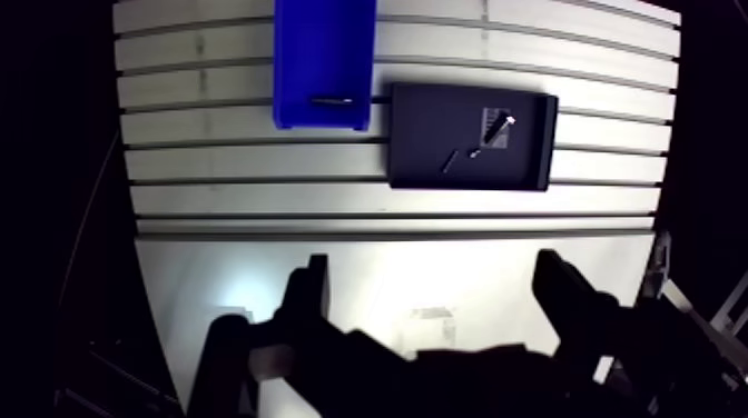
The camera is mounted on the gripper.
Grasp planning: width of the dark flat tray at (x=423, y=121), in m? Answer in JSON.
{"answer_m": 0.129}
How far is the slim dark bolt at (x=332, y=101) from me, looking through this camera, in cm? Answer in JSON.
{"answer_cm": 49.0}
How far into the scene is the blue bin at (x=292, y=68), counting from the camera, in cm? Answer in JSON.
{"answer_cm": 47.6}
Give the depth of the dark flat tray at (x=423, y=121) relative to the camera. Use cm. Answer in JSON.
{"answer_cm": 50.7}
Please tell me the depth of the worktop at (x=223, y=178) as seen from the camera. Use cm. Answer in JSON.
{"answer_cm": 53.4}
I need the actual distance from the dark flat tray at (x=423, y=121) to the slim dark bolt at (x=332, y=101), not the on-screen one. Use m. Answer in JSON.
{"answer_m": 0.113}
